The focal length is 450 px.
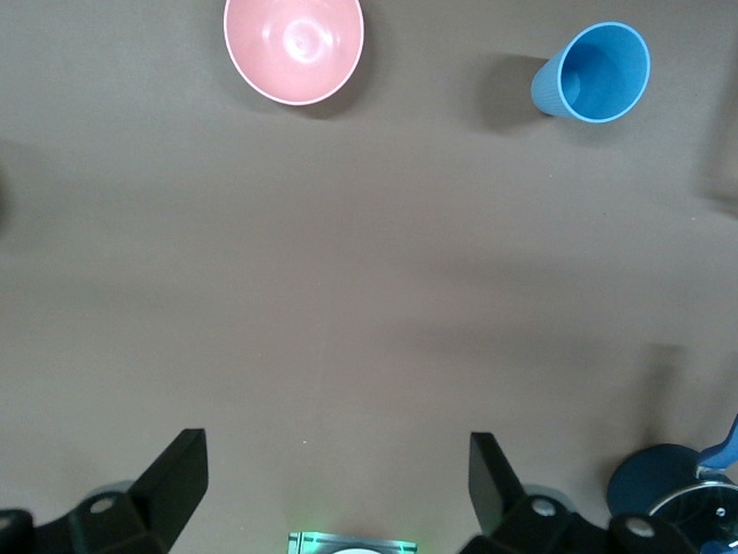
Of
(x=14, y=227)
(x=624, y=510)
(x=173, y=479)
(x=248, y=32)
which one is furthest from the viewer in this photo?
(x=624, y=510)

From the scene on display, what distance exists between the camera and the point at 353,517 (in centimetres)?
65.9

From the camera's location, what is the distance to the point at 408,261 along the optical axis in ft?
1.796

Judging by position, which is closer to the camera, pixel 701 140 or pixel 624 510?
pixel 701 140

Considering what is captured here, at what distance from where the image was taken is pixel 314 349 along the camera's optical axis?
1.900 ft

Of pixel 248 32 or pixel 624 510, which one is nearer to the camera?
pixel 248 32

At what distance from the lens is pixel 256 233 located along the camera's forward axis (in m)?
0.535

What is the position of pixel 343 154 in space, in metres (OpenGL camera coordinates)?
(-0.033, 0.143, -0.510)

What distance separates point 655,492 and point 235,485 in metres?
0.566

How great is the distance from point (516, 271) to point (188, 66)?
1.458ft

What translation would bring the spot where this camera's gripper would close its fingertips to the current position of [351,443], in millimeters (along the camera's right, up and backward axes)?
(-18, -170, -458)

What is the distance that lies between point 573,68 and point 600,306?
0.286 metres

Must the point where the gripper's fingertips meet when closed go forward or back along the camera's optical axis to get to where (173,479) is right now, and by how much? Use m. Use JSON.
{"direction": "back", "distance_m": 0.039}

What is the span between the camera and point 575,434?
0.620 m

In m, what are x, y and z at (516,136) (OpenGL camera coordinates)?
(0.164, 0.162, -0.507)

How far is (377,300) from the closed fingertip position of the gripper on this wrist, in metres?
0.399

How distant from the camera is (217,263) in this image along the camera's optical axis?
0.545m

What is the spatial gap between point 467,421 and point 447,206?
0.298 meters

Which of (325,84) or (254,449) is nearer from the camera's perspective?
(325,84)

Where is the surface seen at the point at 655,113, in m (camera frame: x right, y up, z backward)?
(0.321, 0.187, -0.501)

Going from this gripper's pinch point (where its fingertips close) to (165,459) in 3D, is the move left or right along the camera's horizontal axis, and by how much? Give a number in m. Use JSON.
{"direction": "left", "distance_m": 0.048}

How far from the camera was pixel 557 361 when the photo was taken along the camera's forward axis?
0.588 m

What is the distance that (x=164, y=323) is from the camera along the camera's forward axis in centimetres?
56.7

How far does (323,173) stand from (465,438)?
404 mm

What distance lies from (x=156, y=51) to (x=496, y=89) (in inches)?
14.69

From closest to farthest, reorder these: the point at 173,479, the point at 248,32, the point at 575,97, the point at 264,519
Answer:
the point at 173,479 → the point at 248,32 → the point at 575,97 → the point at 264,519

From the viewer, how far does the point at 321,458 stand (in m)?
0.628
